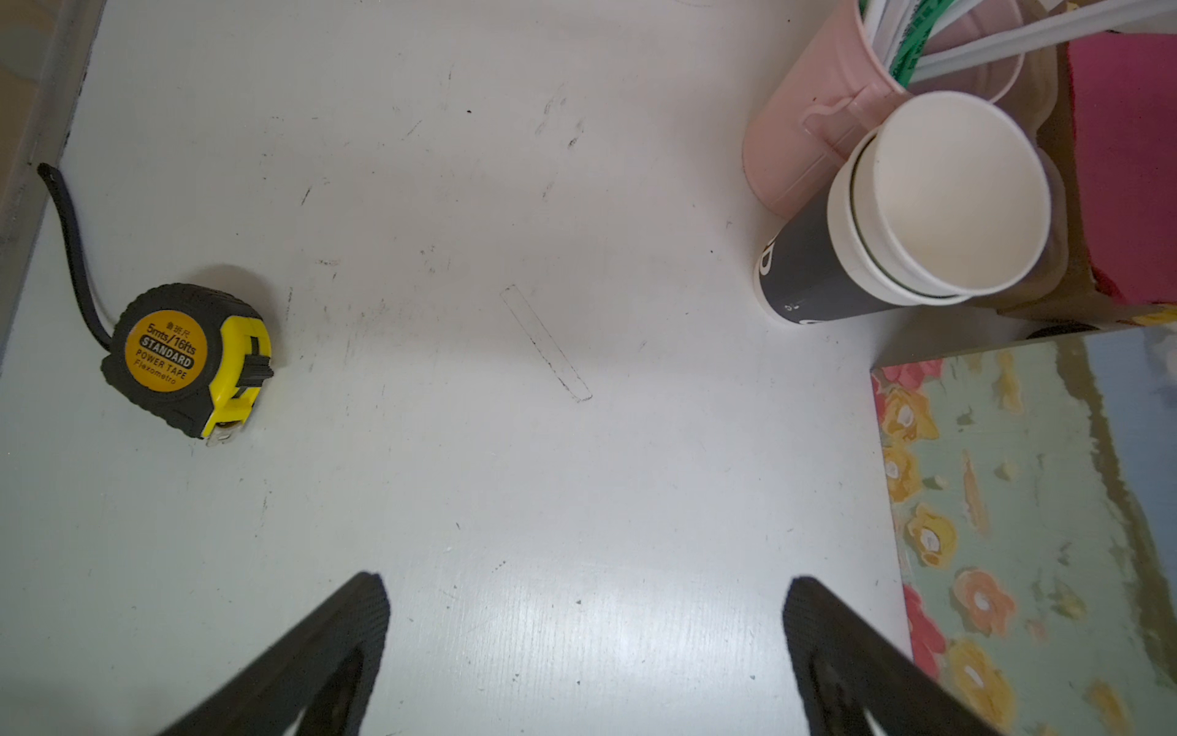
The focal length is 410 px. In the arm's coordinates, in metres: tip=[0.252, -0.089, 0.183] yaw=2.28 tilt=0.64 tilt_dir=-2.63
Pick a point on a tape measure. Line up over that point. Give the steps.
Tape measure: at (186, 361)
Where the gripper would land: (543, 498)
Gap right in the image ≈ -0.194 m
Gap up in the image ≈ 0.076 m
Image right, in the arm's axes = (cos(yaw), sin(yaw)) = (cos(2.28), sin(2.28)) = (-0.651, 0.759)
Image up, in the arm's axes = (-sin(yaw), cos(yaw)) = (-0.759, -0.651)
Move = gap right * image right + gap up * image up = -0.194 * (-0.651, 0.759) + 0.076 * (-0.759, -0.651) = (0.069, -0.197) m
Target = tip + move = (0.252, -0.089) + (0.069, -0.197) = (0.321, -0.286) m
Length of the move = sqrt(0.069^2 + (-0.197)^2) = 0.209 m
Lined up before the move (within 0.02 m)? 0.209 >= 0.02, so no
